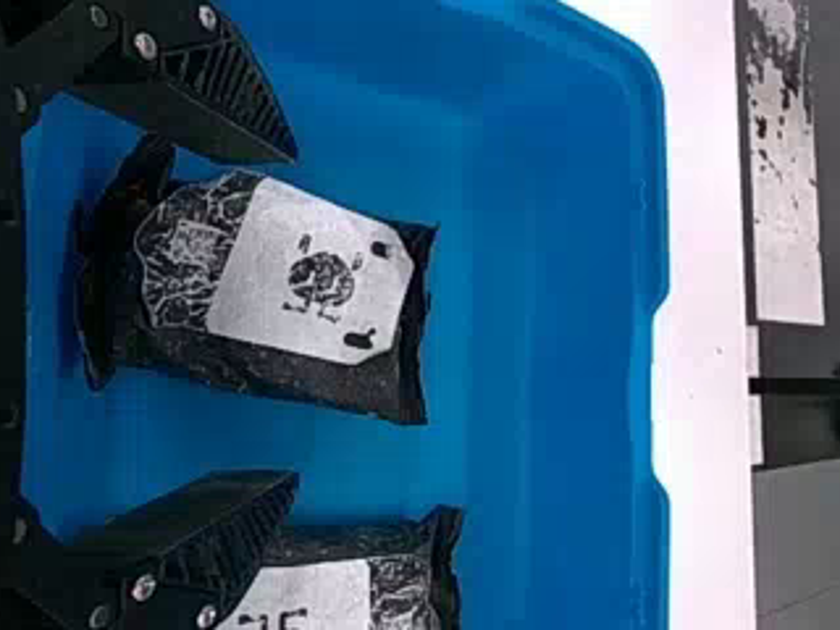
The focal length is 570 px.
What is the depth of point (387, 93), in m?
0.264
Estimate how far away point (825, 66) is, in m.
2.105
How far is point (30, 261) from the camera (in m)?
0.152
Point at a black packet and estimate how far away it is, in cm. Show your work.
Pixel: (250, 292)
Endpoints: (245, 393), (269, 179)
Apparent span = √((269 − 245)² + (393 − 179)²) = 215 px
True span ≈ 7.7 cm
Depth = focal length × true span ÷ apparent span = 570 × 7.7 ÷ 215 = 20.4 cm
